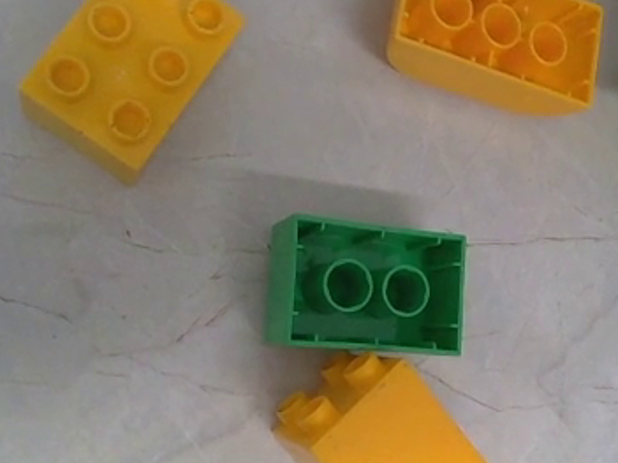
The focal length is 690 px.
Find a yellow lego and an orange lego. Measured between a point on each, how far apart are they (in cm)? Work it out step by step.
Yellow lego: pixel (120, 73), depth: about 15.8 cm
Orange lego: pixel (488, 34), depth: about 19.8 cm
Offset across the image: about 9.8 cm
Depth offset = 19.8 - 15.8 = 4.0 cm
Distance = sqrt(offset across the image^2 + depth offset^2) = sqrt(9.8^2 + 4.0^2) = 10.6 cm
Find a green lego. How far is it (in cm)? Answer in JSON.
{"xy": [356, 286], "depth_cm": 17.5}
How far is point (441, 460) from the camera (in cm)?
16.6
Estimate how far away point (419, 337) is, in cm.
18.7
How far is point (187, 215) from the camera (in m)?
0.18
